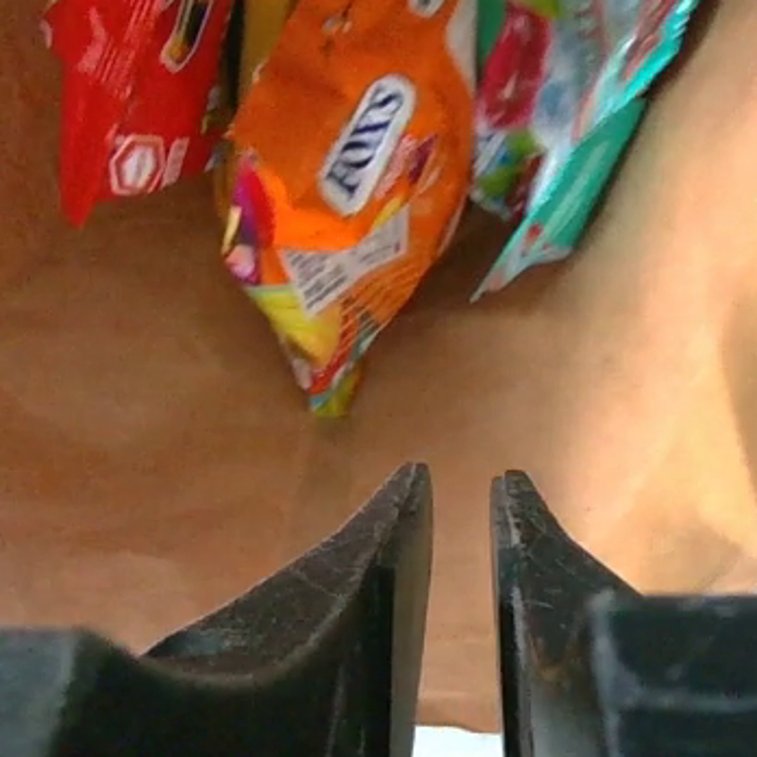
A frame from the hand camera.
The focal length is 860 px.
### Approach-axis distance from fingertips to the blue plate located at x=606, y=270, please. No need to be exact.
This image doesn't seem to have a blue plate in it.

